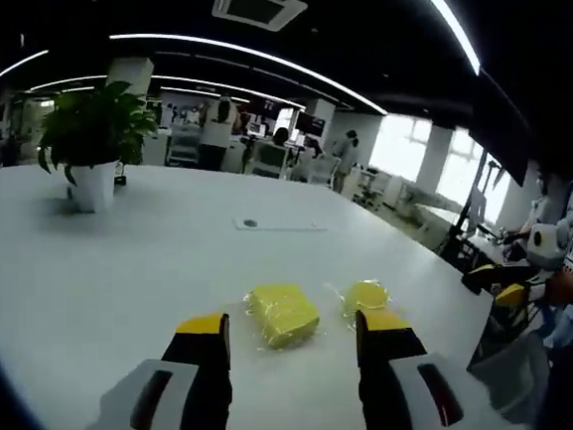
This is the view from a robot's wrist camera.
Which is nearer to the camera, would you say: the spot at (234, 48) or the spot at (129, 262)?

The spot at (129, 262).

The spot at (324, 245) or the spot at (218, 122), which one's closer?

The spot at (324, 245).

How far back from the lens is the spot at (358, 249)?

About 23.3 inches.

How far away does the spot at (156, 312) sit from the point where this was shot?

About 9.1 inches.

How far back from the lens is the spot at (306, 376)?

About 8.1 inches.

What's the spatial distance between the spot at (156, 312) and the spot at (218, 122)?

About 105.0 inches.

